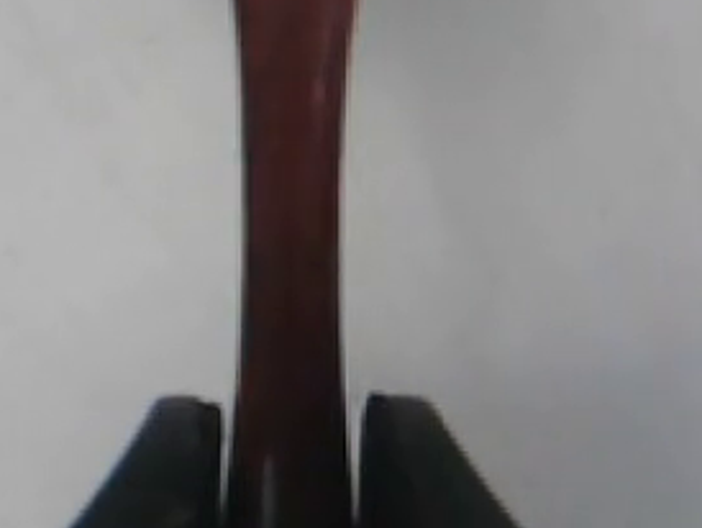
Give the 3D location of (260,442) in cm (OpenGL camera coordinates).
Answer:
(-0.7, -1.4, -10.3)

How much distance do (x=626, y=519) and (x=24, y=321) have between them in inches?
7.24

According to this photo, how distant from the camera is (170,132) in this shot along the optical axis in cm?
23.3

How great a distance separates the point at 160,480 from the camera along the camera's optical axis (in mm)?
98

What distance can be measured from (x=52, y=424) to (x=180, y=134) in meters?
0.068

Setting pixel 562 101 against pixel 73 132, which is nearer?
pixel 73 132

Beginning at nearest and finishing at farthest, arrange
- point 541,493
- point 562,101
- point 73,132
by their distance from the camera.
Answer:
1. point 73,132
2. point 562,101
3. point 541,493

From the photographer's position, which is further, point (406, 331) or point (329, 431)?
point (406, 331)

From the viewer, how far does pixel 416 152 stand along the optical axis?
25.8 centimetres

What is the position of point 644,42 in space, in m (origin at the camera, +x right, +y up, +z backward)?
(0.062, 0.047, -0.266)

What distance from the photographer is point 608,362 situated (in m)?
0.316

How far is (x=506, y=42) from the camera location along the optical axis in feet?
0.827

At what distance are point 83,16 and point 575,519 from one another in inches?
7.82

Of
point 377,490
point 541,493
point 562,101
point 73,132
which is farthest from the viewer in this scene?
point 541,493

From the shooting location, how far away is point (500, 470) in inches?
12.65

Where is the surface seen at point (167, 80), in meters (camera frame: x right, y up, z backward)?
(-0.033, 0.033, -0.227)

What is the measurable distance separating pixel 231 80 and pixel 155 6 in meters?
0.022

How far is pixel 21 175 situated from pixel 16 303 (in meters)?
0.028

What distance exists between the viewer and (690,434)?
344mm

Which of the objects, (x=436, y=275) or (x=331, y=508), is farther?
(x=436, y=275)

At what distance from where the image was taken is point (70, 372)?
25.4 cm

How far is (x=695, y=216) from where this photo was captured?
30.1 centimetres

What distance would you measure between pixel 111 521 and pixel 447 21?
0.553 ft
